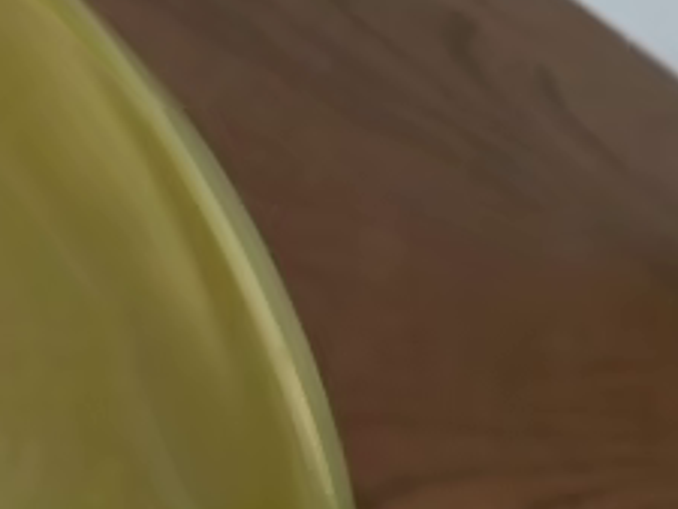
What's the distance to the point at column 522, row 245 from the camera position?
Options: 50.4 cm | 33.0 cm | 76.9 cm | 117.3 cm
50.4 cm
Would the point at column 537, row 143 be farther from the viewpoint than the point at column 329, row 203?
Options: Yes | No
Yes
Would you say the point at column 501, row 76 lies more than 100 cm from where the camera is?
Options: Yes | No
No
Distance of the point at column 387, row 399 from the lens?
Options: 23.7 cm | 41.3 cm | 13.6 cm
41.3 cm
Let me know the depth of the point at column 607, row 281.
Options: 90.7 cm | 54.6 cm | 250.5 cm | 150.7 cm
54.6 cm
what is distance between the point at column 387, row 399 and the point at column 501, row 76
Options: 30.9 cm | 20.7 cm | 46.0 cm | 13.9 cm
20.7 cm
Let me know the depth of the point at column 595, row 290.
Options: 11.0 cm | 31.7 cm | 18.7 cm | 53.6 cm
53.6 cm
